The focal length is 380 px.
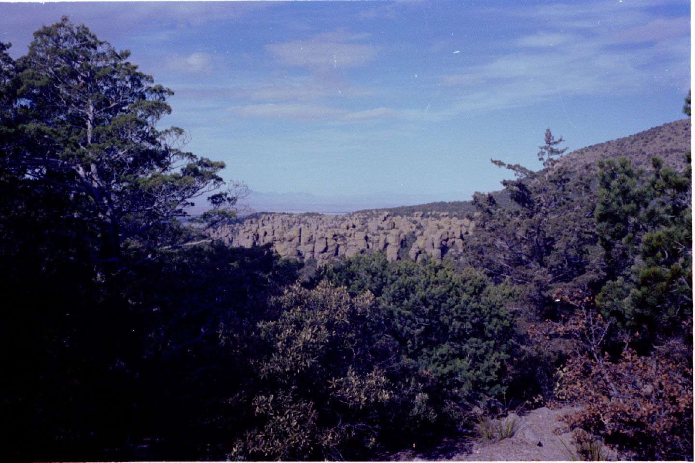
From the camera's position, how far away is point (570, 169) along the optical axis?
26031 mm

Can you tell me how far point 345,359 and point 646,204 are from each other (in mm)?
9387

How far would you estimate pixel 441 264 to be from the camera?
18.9m

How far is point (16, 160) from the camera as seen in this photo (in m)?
11.7

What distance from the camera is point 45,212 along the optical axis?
1025cm

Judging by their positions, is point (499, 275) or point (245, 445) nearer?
point (245, 445)

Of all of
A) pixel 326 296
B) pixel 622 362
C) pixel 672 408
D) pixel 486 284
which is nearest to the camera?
pixel 672 408

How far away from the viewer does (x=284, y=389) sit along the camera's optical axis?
8.86m

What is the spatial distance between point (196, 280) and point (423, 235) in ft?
158

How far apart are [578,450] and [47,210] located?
583 inches

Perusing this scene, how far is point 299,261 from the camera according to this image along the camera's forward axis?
22375mm

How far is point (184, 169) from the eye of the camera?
49.1 ft

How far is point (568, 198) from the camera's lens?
920 inches

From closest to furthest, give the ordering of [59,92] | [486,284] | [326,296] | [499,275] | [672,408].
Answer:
1. [672,408]
2. [326,296]
3. [59,92]
4. [486,284]
5. [499,275]

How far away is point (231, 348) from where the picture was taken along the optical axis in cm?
964

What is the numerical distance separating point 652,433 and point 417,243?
48.5 meters

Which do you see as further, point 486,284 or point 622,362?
point 486,284

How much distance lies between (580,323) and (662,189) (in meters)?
3.91

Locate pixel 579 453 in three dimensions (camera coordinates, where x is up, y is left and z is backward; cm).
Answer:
(-518, -540, -894)

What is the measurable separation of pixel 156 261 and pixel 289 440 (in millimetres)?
10208

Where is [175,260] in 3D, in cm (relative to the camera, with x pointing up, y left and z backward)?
(-119, 713, -1591)

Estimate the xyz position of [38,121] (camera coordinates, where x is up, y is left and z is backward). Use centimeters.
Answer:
(385, 1077, -1338)

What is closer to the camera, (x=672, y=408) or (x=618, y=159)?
(x=672, y=408)
